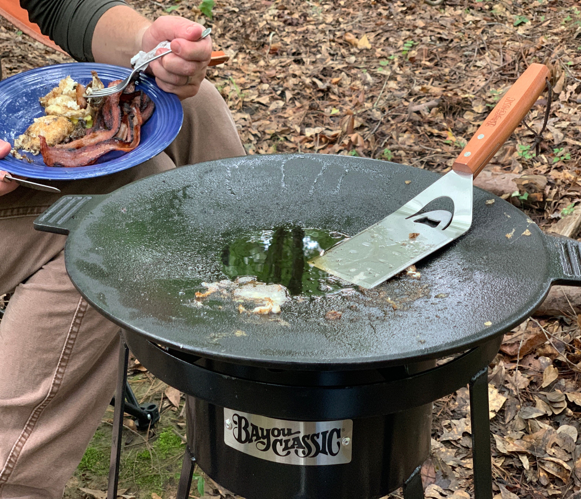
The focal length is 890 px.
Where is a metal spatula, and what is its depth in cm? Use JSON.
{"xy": [436, 224], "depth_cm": 98.4}
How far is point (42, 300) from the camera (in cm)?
111.1
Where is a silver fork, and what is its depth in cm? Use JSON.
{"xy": [135, 70], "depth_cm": 119.3}
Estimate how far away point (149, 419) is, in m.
1.39
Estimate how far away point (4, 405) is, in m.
1.08
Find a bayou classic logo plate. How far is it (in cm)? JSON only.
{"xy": [289, 438], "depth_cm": 91.5}
